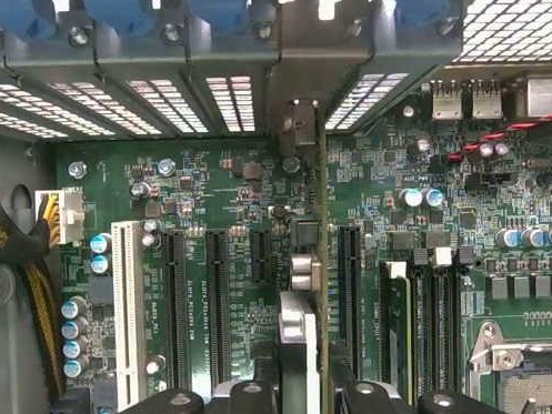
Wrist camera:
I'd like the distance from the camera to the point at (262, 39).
It's 98 mm away.

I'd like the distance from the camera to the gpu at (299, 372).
It's 131 mm away.

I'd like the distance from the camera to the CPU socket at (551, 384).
It's 208 mm away.

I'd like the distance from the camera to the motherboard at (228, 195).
It's 206 mm away.

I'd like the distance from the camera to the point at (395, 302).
It's 194 mm away.

